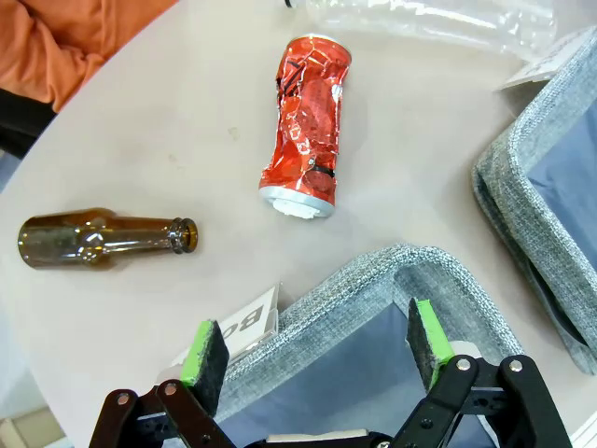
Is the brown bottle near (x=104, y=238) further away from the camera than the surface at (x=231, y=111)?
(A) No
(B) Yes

A

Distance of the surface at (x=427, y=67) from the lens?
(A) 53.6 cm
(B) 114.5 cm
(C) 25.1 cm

C

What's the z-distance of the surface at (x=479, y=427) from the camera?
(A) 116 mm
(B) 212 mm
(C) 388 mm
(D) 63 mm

B

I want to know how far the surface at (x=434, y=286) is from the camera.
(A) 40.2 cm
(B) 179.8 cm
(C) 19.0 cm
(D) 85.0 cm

C

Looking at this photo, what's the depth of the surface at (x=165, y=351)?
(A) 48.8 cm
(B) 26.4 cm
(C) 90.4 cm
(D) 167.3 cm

B

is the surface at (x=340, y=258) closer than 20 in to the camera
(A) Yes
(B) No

A

